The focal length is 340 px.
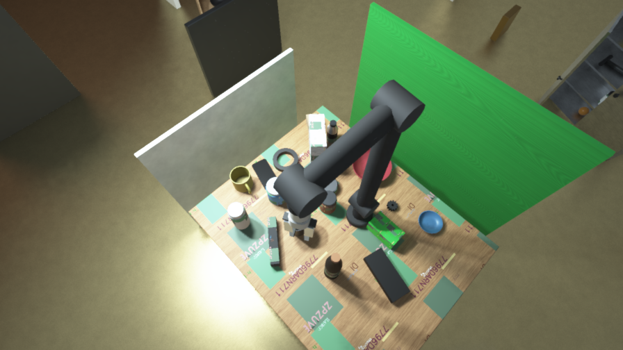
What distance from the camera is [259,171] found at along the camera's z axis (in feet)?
4.87

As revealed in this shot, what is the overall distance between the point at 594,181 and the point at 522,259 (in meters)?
0.80

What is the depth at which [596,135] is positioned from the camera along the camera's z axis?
2.26 m

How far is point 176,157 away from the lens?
1455mm

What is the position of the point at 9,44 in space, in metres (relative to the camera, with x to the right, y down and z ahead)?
(-1.794, -0.774, 2.002)

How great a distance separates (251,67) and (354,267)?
6.092 ft

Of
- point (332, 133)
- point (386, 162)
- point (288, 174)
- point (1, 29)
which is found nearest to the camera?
point (288, 174)

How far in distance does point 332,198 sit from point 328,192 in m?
0.03

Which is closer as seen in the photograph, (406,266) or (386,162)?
(386,162)

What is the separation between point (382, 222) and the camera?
1318mm

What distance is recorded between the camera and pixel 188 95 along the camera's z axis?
8.267ft

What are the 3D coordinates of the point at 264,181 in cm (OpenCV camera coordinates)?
(-20.3, 2.9, 146.0)

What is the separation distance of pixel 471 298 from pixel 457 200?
567 millimetres

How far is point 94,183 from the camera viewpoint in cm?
218.4

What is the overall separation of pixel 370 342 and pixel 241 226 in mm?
637

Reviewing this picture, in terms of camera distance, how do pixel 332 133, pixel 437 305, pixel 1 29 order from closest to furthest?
pixel 437 305, pixel 332 133, pixel 1 29

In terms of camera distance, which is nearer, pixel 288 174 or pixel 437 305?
pixel 288 174

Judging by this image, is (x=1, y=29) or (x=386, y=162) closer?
(x=386, y=162)

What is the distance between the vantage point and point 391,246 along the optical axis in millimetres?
1301

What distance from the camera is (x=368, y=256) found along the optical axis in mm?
1291

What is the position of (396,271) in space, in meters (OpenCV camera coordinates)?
(0.320, 0.362, 1.267)

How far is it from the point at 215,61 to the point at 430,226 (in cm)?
175.8

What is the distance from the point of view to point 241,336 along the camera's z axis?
178.2 cm
